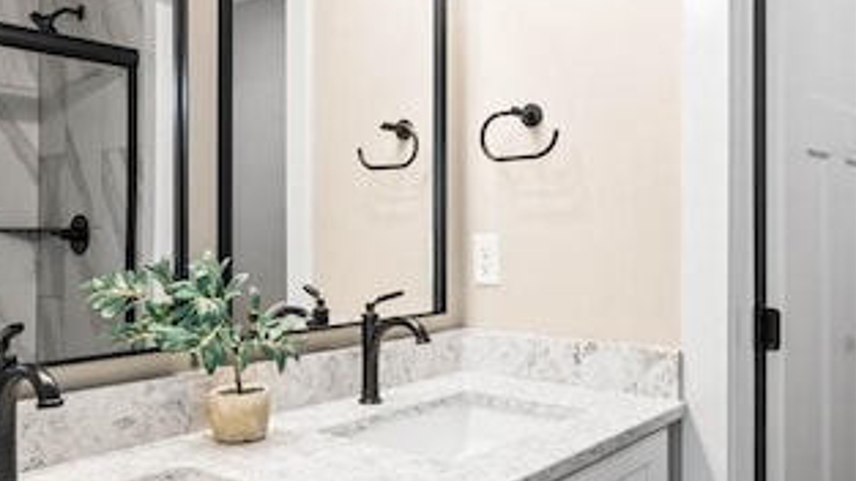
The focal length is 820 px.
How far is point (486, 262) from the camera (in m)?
1.964
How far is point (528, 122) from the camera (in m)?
1.860
